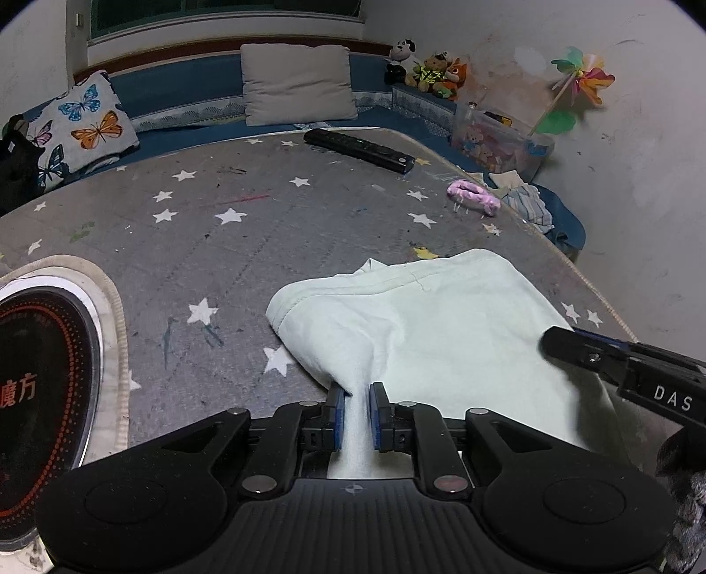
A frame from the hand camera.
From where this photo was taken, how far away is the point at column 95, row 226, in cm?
25.7 centimetres.
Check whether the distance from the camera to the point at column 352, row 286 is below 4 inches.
Nope.
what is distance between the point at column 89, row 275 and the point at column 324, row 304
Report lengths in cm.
It's about 21.9 centimetres.
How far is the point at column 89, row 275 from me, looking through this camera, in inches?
About 8.5 inches from the camera.
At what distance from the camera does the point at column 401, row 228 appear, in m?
Maybe 0.313 metres.
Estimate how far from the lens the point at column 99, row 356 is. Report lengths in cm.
Approximately 17.5 centimetres.
